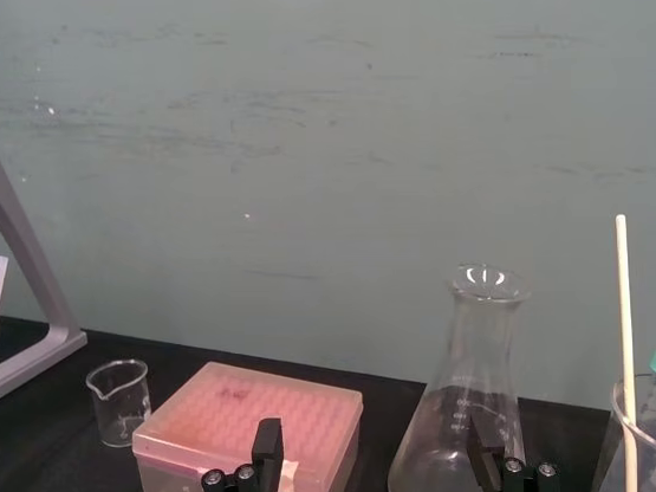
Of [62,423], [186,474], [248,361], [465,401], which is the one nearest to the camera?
[465,401]

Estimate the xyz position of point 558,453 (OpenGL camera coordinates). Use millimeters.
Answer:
(163, -147, -315)

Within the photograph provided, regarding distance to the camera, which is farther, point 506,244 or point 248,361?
point 506,244

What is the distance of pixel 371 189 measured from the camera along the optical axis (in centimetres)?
62.1

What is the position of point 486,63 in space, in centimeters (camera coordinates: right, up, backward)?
(18.1, 20.9, -53.1)

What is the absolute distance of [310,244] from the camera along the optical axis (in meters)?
0.672

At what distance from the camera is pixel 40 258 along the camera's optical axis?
1.323 ft

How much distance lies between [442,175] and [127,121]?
459mm

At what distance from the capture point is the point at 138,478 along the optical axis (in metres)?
0.298

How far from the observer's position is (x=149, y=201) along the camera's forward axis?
2.384 ft

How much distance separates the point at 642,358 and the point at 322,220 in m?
0.455

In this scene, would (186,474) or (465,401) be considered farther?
(186,474)

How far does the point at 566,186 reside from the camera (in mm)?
543

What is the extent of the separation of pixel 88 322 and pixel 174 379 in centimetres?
52.0

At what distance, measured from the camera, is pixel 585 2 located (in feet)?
1.589

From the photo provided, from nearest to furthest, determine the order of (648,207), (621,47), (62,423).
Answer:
1. (62,423)
2. (621,47)
3. (648,207)

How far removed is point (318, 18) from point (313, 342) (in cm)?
45.1

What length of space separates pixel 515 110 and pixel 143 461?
0.508m

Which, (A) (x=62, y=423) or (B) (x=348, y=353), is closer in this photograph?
(A) (x=62, y=423)

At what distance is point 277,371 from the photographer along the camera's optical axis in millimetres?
411

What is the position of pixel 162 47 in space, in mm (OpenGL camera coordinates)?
(-222, 266, -646)

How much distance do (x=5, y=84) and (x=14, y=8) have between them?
11.1 centimetres

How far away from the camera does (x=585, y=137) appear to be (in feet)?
1.710
